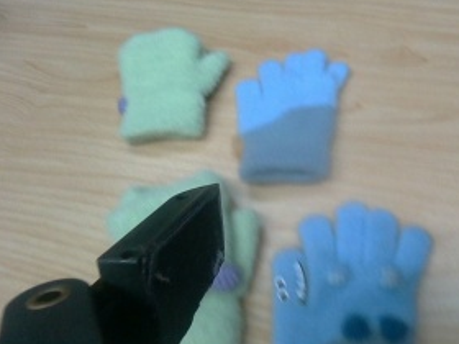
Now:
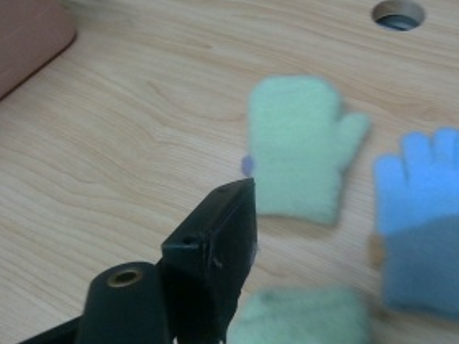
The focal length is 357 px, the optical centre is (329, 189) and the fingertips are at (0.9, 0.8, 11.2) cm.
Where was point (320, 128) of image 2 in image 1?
[184, 65]
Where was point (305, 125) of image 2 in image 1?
[170, 64]
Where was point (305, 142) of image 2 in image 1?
[170, 76]
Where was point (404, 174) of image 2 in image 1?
[260, 90]
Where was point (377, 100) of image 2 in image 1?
[237, 44]
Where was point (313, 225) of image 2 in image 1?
[184, 139]
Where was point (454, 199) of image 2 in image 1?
[300, 99]
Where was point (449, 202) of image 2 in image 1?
[296, 101]
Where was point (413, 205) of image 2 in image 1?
[267, 109]
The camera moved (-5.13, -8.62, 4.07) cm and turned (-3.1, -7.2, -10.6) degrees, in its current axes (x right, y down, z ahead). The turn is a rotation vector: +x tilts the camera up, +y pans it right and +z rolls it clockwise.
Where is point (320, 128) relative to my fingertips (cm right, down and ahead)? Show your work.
In image 1: (184, 65)
Lens distortion: small
Without the rotation = (184, 65) rotated by (3.1, 7.2, 10.6) degrees = (257, 28)
Parallax in y = 28 − 128 = -100 px
Pixels from centre = 28 − 189 = -161 px
Depth = (focal length × move down − pixels from centre × move ahead) / parallax = (357 × (-8.62) − (-161) × 4.07) / (-100) = (-3077.34 − (-655.27)) / (-100) = -2422.07 / (-100) = 24.2 cm
Right of the camera = (x − centre x) × depth / focal length = (320 − 329) × 24.2 / 357 = -0.6 cm
Down from the camera = (y − centre y) × depth / focal length = (128 − 189) × 24.2 / 357 = -4.1 cm
From the fingertips = (right, down, depth) − fingertips = (-0.6, -4.1, 24.2) − (0.9, 0.8, 11.2) = (-1.5, -4.9, 13.0) cm
Is that point where the fingertips would close? no
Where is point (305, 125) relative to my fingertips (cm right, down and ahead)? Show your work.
In image 1: (170, 64)
Lens distortion: small
Without the rotation = (170, 64) rotated by (3.1, 7.2, 10.6) degrees = (244, 25)
Parallax in y = 25 − 125 = -100 px
Pixels from centre = 25 − 189 = -164 px
Depth = (focal length × move down − pixels from centre × move ahead) / parallax = (357 × (-8.62) − (-164) × 4.07) / (-100) = (-3077.34 − (-667.48)) / (-100) = -2409.86 / (-100) = 24.1 cm
Right of the camera = (x − centre x) × depth / focal length = (305 − 329) × 24.1 / 357 = -1.6 cm
Down from the camera = (y − centre y) × depth / focal length = (125 − 189) × 24.1 / 357 = -4.3 cm
From the fingertips = (right, down, depth) − fingertips = (-1.6, -4.3, 24.1) − (0.9, 0.8, 11.2) = (-2.5, -5.1, 12.9) cm
Is that point where the fingertips would close? no
